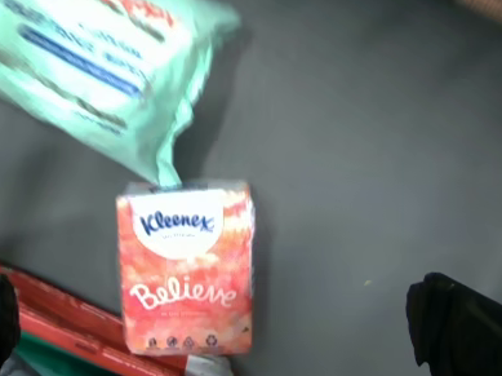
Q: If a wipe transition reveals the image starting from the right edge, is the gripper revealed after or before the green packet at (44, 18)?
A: Before.
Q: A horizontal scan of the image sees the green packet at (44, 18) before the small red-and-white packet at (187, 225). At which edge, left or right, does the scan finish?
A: Right.
